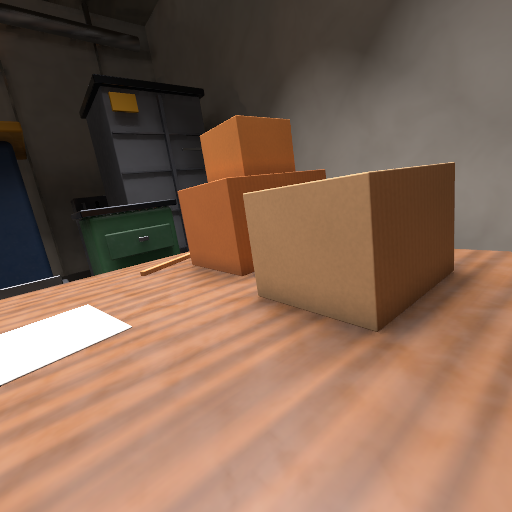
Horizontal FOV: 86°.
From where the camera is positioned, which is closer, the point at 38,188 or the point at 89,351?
the point at 89,351

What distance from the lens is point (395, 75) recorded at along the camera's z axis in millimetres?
2086

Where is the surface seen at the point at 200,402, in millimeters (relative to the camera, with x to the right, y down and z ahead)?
(-50, 132, 245)

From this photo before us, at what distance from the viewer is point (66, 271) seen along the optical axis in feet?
14.80

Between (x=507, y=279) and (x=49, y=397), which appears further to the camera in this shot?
(x=507, y=279)

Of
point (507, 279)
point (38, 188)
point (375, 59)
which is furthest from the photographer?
point (38, 188)

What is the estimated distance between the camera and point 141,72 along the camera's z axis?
4988mm

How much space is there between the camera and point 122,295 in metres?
0.61

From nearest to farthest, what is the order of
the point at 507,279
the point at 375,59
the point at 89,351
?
1. the point at 89,351
2. the point at 507,279
3. the point at 375,59

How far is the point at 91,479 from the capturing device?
0.614ft

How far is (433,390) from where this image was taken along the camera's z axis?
0.720ft

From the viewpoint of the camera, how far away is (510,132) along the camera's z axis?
168.3 cm

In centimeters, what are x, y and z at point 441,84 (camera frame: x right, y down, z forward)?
(128.5, -118.8, 188.5)

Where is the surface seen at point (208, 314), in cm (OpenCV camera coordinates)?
(-7.6, 9.4, 43.7)

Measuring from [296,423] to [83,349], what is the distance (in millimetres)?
322

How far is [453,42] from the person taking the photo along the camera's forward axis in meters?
1.78

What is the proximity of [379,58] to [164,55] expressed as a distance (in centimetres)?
406.0

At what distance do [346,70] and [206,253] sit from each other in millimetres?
2465

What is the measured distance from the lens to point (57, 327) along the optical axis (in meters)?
0.47

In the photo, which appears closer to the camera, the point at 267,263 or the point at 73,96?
the point at 267,263

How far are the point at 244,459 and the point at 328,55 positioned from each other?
3.06 meters

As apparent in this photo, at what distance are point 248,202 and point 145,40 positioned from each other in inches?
248.03

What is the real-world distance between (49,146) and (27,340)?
511.5cm
